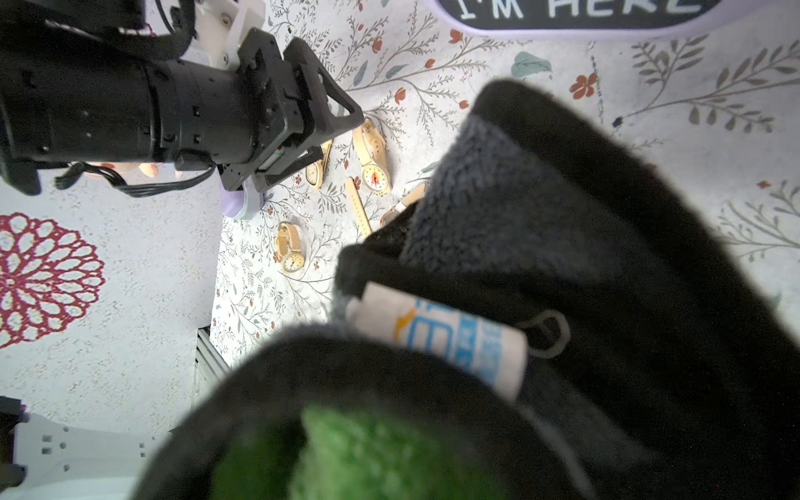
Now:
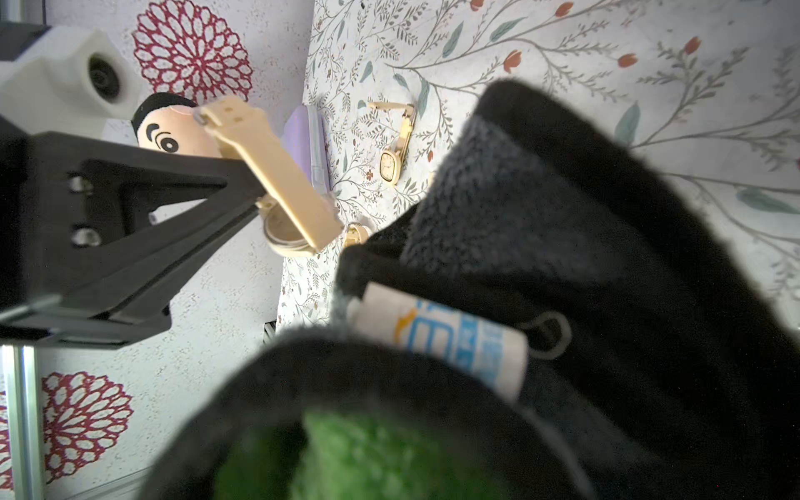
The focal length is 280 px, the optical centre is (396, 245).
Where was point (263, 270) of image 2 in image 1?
[195, 274]
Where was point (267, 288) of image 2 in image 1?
[200, 292]
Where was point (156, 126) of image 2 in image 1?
hidden
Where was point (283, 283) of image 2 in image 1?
[217, 285]
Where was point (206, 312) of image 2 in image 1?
[129, 320]
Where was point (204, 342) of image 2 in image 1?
[128, 352]
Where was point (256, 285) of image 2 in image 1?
[188, 289]
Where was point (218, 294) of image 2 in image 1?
[144, 300]
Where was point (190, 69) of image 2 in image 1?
hidden
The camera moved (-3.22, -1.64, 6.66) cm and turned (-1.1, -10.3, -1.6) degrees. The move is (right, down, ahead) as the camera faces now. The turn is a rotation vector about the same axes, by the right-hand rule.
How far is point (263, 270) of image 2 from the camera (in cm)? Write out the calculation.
In image 1: (195, 274)
Lens distortion: small
Without the rotation = (195, 274) rotated by (1.1, 10.3, 1.6) degrees = (263, 262)
Parallax in y = 262 - 270 = -8 px, too small to triangulate
Depth by eye ~ 65.8 cm
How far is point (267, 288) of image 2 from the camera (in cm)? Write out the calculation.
In image 1: (200, 292)
Lens distortion: small
Without the rotation = (200, 292) rotated by (1.1, 10.3, 1.6) degrees = (267, 278)
Parallax in y = 278 - 288 = -10 px
Pixels from centre = 278 - 245 = 33 px
Depth = (focal length * move down - pixels from centre * move ahead) / parallax = (280 * (-1.64) - 33 * 6.66) / (-10) = (-459.2 - 219.78) / (-10) = -678.98 / (-10) = 67.9 cm
